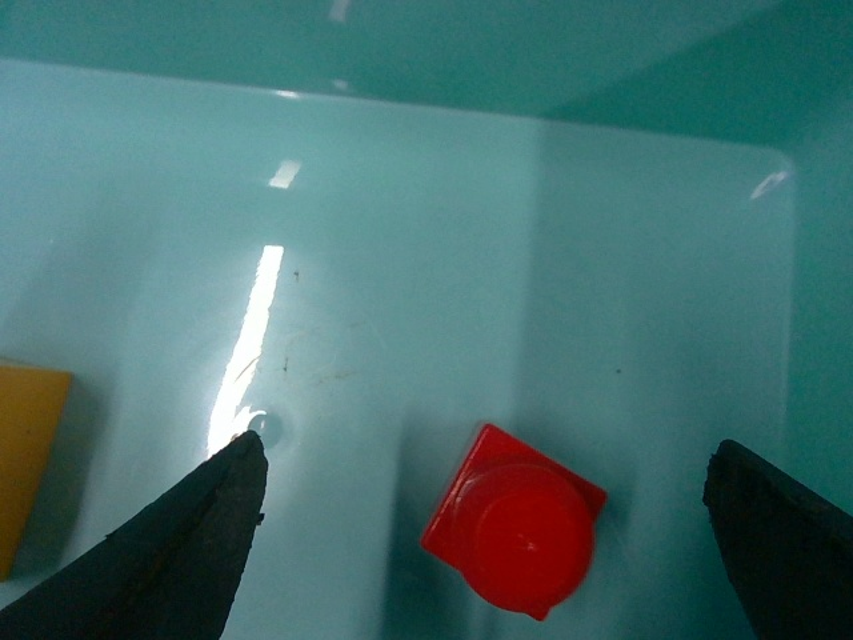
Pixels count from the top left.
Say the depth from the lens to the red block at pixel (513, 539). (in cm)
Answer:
Around 10.0 cm.
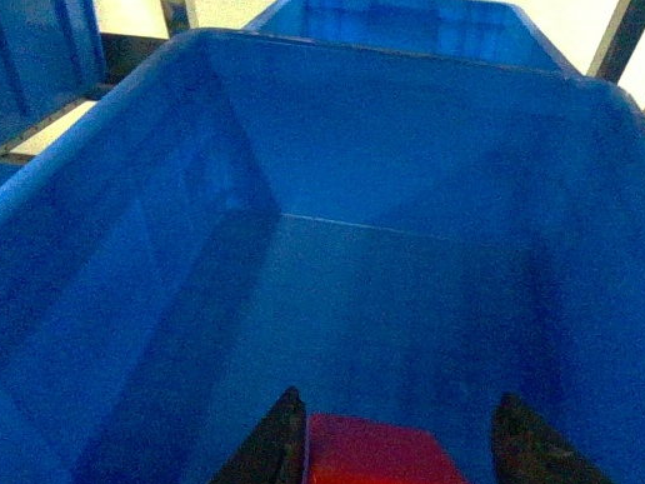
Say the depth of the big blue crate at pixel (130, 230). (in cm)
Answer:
Around 29.7 cm.
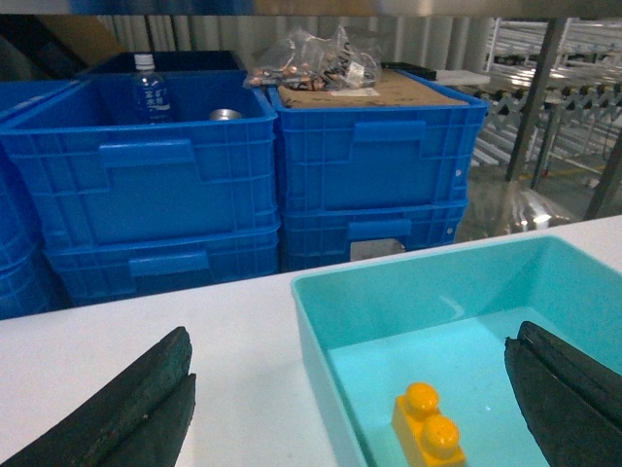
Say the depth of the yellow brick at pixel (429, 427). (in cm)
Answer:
Around 28.3 cm.
